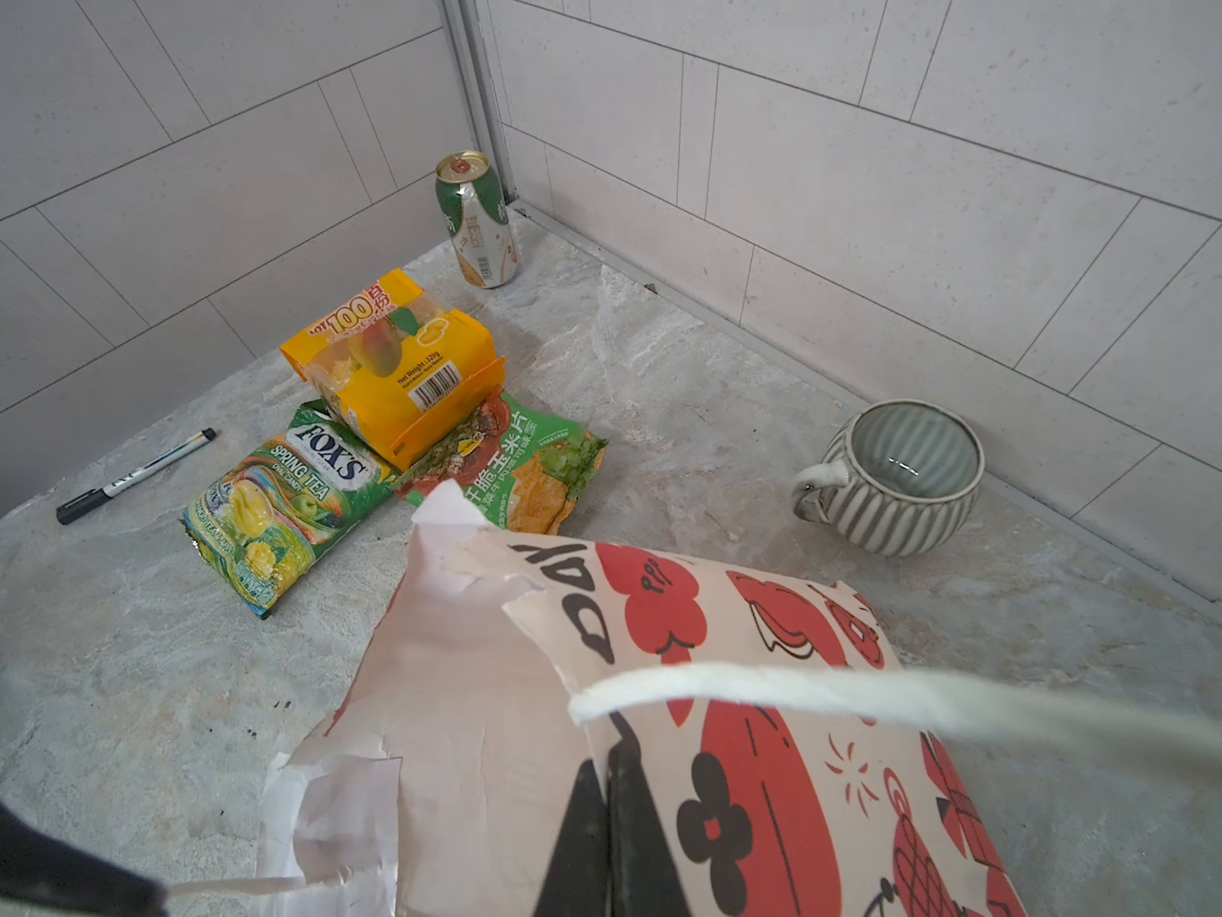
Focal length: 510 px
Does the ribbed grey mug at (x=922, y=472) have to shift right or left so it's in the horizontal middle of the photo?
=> Left
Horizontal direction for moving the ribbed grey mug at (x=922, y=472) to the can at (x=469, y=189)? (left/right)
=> Left
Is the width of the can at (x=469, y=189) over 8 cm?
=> No
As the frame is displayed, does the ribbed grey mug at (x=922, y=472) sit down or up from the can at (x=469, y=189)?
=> Down
